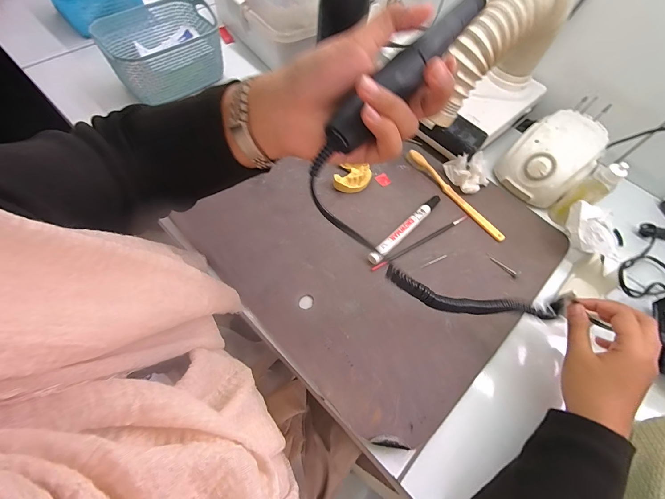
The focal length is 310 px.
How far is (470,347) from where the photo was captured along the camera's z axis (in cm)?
34.6

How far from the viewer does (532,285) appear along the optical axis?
391 mm

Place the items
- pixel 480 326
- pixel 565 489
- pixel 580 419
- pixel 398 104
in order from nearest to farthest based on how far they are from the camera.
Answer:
pixel 398 104 < pixel 565 489 < pixel 580 419 < pixel 480 326

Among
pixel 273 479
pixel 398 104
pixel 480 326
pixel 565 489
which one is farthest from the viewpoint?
pixel 480 326

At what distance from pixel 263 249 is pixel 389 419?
0.236 meters

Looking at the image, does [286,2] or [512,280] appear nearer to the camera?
[512,280]

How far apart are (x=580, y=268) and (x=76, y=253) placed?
52.3 centimetres

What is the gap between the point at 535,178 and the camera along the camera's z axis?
0.427 metres

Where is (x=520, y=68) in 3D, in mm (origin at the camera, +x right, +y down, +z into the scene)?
(280, -268, 454)

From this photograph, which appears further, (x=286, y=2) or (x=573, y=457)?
(x=286, y=2)

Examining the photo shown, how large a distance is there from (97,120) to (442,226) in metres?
0.409

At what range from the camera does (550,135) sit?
42.4cm

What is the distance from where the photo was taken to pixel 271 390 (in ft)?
1.292

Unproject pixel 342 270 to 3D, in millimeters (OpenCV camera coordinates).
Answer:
(13, 27, 382)

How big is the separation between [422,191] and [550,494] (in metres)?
0.349

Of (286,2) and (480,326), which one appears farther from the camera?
(286,2)

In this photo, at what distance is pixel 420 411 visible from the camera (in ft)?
1.036

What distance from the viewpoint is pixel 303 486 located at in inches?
17.05

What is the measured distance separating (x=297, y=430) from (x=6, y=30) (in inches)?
35.64

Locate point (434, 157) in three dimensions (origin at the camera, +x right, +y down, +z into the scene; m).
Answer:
(0.161, -0.144, 0.478)

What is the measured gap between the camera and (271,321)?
345mm

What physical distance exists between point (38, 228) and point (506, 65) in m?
0.567

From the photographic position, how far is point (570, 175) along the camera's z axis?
41.7cm
